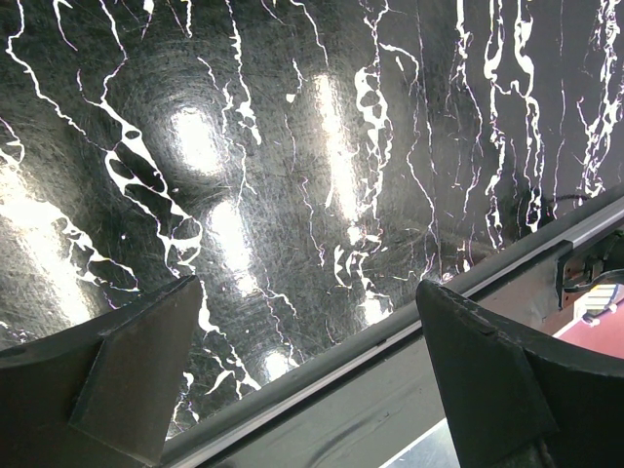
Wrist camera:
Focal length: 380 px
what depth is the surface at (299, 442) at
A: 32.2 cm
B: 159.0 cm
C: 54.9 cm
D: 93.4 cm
A
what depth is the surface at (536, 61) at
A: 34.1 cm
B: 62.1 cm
A
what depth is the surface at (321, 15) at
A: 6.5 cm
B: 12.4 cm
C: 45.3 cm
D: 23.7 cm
D
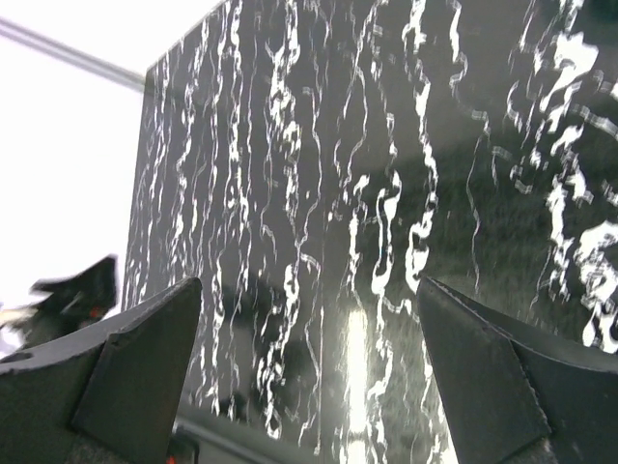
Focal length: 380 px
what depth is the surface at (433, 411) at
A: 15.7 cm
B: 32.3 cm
B
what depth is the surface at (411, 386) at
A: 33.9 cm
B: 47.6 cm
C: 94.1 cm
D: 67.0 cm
A
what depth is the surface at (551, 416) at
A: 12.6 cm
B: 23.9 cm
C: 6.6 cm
C
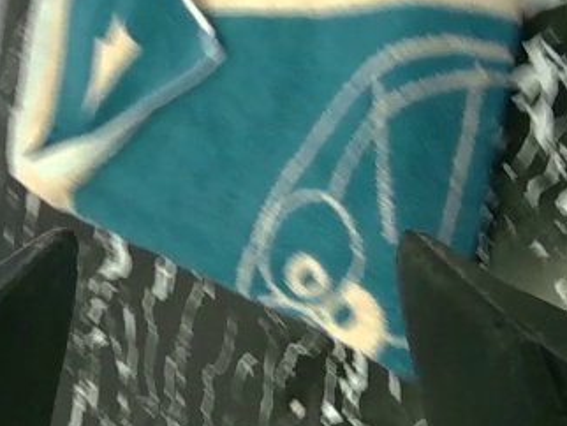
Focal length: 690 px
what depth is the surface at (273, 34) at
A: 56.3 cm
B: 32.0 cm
B
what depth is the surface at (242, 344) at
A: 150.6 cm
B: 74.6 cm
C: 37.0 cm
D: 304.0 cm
C
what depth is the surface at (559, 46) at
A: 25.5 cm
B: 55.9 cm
A
